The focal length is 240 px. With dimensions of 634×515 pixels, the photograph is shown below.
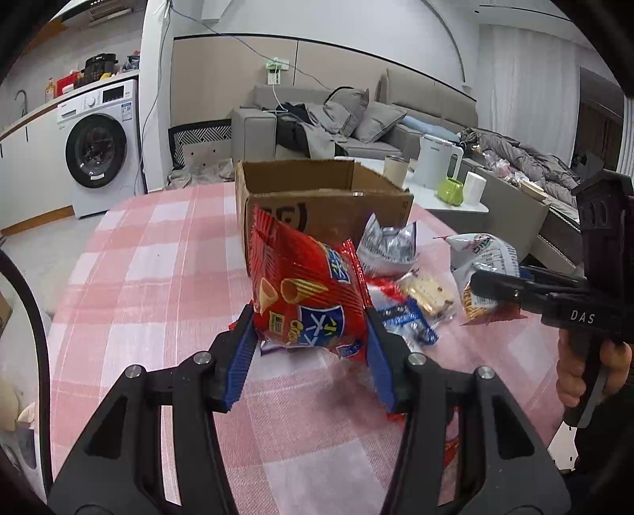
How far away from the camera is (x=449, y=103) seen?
8.565ft

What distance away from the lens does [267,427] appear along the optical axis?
19.7 centimetres

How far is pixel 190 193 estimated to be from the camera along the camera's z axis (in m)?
0.623

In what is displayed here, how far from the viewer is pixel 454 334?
293mm

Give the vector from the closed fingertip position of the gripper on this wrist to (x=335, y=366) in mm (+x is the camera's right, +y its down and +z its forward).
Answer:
(31, 102, 135)

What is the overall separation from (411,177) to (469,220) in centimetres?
43.8

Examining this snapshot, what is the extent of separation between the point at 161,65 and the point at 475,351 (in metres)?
2.261

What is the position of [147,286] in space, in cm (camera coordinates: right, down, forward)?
(-26.2, 5.7, 33.1)

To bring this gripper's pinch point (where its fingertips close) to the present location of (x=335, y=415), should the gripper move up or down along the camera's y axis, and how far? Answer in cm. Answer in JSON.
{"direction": "down", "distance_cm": 13.9}

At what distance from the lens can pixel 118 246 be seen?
0.400 m

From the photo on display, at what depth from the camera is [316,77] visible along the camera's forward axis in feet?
6.652

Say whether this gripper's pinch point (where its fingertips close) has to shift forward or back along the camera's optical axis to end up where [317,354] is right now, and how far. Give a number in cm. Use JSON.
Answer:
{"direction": "forward", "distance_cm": 14.6}

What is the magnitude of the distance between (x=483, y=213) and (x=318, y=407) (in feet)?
4.488

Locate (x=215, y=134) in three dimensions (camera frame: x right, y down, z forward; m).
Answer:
(-0.926, -1.149, 2.094)

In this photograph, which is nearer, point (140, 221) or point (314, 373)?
point (314, 373)

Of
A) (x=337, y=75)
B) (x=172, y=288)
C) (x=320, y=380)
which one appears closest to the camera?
(x=320, y=380)

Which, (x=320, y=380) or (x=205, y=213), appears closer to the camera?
(x=320, y=380)

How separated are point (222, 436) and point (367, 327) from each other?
204mm

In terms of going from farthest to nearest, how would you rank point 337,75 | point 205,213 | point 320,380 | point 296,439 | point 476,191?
point 337,75, point 476,191, point 205,213, point 320,380, point 296,439

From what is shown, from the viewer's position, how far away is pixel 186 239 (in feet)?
1.449

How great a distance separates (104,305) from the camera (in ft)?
0.916

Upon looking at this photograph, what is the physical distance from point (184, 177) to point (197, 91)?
0.839 metres

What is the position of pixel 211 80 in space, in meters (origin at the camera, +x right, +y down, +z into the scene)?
(-0.900, -1.568, 1.702)

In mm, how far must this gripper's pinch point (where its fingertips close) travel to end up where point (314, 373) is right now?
164

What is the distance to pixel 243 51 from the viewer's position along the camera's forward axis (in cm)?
163.9

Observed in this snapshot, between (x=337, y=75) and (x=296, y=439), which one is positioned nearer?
(x=296, y=439)

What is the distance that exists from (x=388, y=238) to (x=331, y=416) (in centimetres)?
24.7
